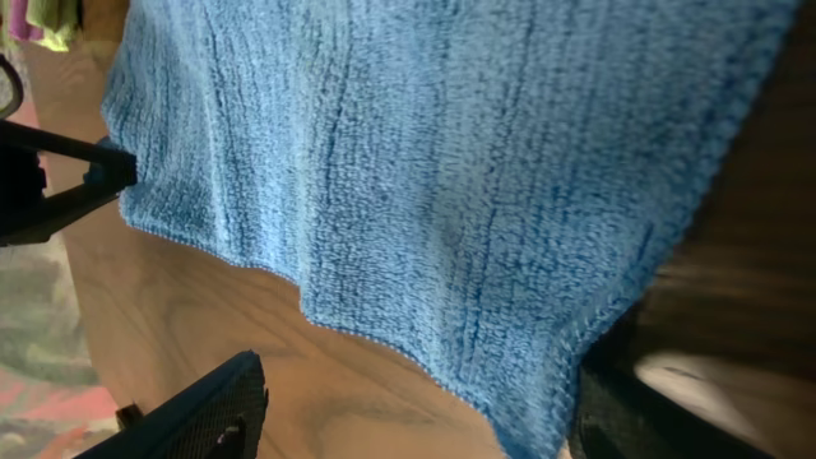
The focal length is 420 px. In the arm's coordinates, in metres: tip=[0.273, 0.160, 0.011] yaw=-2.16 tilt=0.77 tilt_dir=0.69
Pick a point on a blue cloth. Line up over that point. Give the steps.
Blue cloth: pixel (446, 157)
Going straight down, the gripper lands at: (455, 348)
Gap right in the image ≈ -0.007 m
Gap up in the image ≈ 0.050 m
Image right, in the arm's axes = (cos(yaw), sin(yaw)) = (cos(-2.16), sin(-2.16)) = (-0.556, -0.831)
Image up, in the arm's axes = (-sin(yaw), cos(yaw)) = (0.831, -0.556)
Move = gap right × image right + gap up × image up = -0.007 × (-0.556, -0.831) + 0.050 × (0.831, -0.556) = (0.045, -0.022) m
Goal = tip + move = (0.273, 0.160) + (0.045, -0.022) = (0.318, 0.138) m
Length of the move = √(0.045² + (-0.022)²) = 0.050 m
Lined up already (within 0.02 m)? 0.050 ≥ 0.02, so no
